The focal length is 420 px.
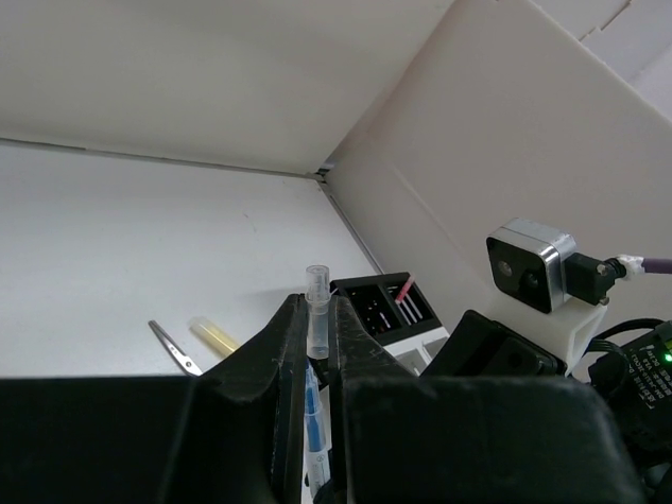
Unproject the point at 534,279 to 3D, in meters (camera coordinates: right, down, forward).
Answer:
(0.103, 0.014, 0.213)

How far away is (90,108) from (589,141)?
77.6 cm

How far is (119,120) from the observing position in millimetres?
624

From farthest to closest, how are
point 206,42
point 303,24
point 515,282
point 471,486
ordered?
point 303,24
point 206,42
point 515,282
point 471,486

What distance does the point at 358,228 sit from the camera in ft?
3.32

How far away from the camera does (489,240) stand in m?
0.23

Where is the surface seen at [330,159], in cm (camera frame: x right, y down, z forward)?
(-1.4, -23.6, 106.6)

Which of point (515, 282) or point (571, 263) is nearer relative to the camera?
point (571, 263)

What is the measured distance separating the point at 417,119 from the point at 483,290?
38.7 cm

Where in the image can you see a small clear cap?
(315, 287)

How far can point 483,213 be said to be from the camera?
82.1cm

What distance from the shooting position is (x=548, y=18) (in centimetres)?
71.5

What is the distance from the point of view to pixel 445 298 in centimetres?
88.0

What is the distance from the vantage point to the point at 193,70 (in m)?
0.62

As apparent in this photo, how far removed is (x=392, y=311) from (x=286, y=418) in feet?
1.78

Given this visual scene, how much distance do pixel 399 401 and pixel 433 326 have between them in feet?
2.09

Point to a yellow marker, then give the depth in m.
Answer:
[212, 336], 0.535 m

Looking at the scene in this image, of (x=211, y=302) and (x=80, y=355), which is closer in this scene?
(x=80, y=355)

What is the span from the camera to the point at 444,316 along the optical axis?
0.88 metres
